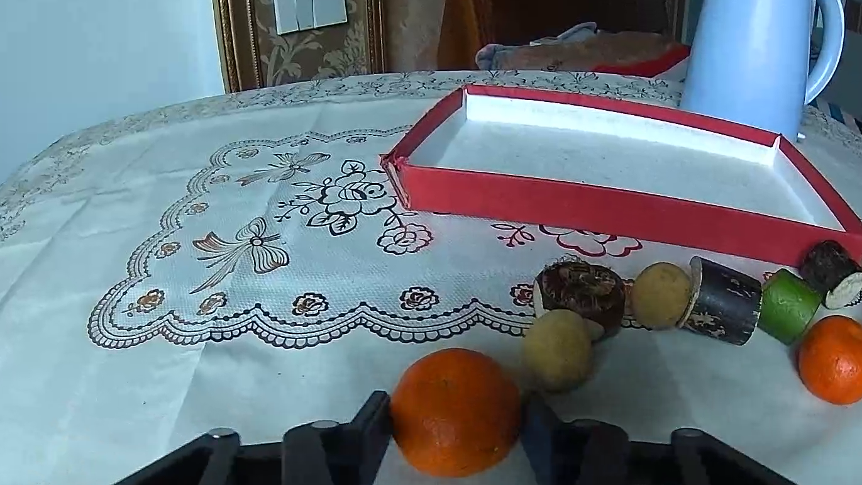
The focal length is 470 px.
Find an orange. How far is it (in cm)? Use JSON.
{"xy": [454, 406], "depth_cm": 13.0}
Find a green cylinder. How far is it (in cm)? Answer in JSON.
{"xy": [786, 315], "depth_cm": 18.3}
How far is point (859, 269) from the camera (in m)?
0.194
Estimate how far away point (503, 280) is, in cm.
23.6
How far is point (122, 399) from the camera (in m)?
0.166
